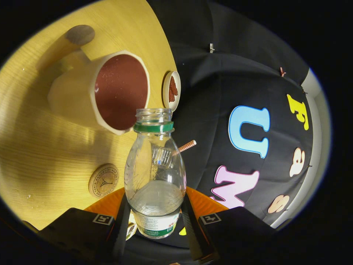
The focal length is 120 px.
camera distance the round cork coaster at (x=104, y=180) minus pixel (x=116, y=215) - 16.0 cm
camera distance pixel (x=237, y=92) minus pixel (x=94, y=211) - 62.5 cm
camera distance pixel (x=248, y=91) minus the small white dish at (x=172, y=90) - 10.1 cm
